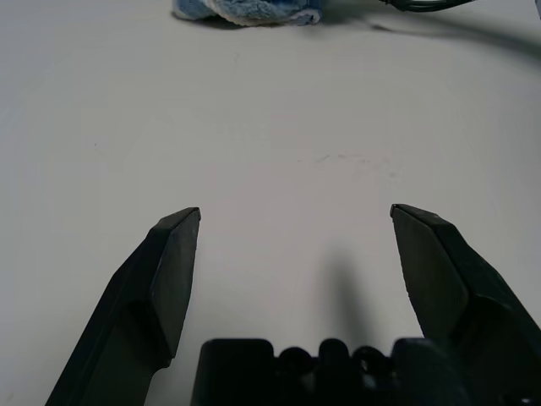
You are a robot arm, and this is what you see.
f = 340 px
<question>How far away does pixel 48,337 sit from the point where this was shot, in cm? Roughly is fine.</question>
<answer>roughly 14 centimetres</answer>
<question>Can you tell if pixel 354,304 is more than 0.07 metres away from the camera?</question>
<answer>yes</answer>
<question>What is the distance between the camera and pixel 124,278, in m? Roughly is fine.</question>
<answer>roughly 0.08 metres</answer>
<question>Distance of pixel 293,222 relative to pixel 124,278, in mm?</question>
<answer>roughly 121 millimetres</answer>
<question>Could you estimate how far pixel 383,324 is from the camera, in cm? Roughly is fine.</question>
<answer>roughly 16 centimetres</answer>
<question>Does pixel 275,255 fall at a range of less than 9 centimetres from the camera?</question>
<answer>no</answer>
